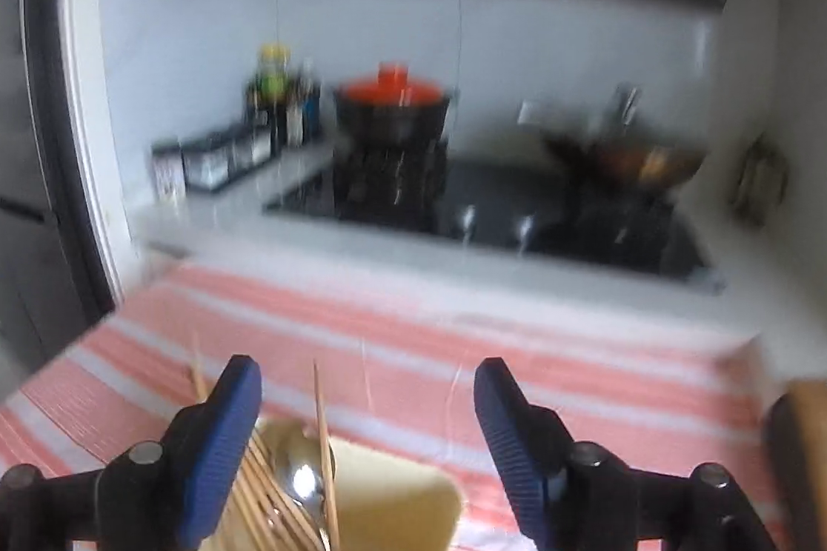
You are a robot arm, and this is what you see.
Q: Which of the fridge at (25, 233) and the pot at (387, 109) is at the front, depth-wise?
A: The pot
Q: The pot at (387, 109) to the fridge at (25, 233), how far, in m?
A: 0.894 m
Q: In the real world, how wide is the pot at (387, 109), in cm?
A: 20.1 cm
